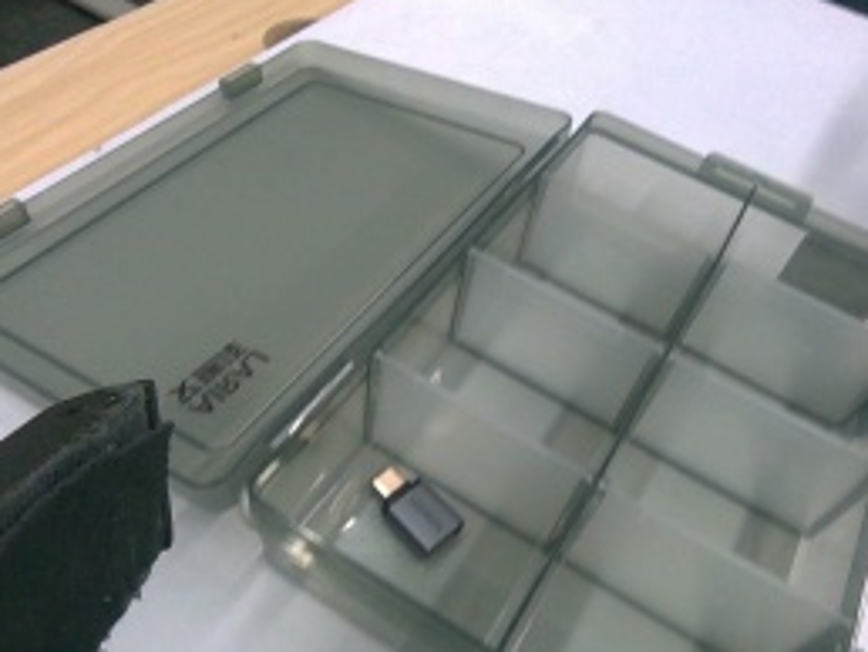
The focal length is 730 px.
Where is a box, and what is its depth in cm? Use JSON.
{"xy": [425, 283], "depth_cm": 20.5}
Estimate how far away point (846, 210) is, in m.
0.329
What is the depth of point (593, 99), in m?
0.354
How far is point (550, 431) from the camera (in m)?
0.229
